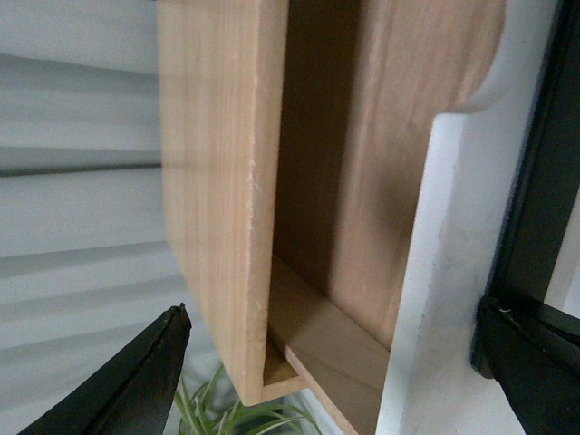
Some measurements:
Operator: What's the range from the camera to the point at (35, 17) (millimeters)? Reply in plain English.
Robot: The point at (35, 17) is at a depth of 323 mm.
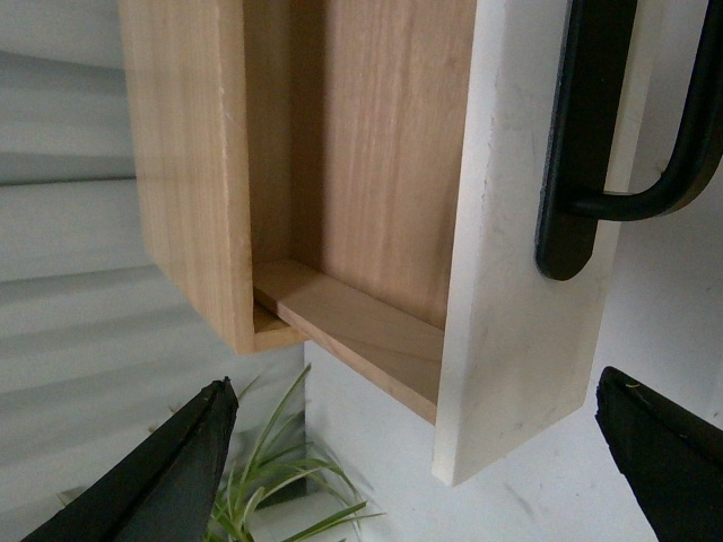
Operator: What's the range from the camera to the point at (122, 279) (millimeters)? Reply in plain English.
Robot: The point at (122, 279) is at a depth of 491 mm.
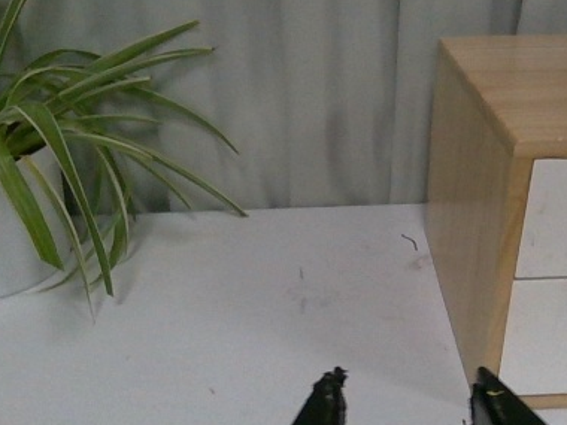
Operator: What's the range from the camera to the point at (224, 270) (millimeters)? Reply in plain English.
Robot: The point at (224, 270) is at a depth of 596 mm.
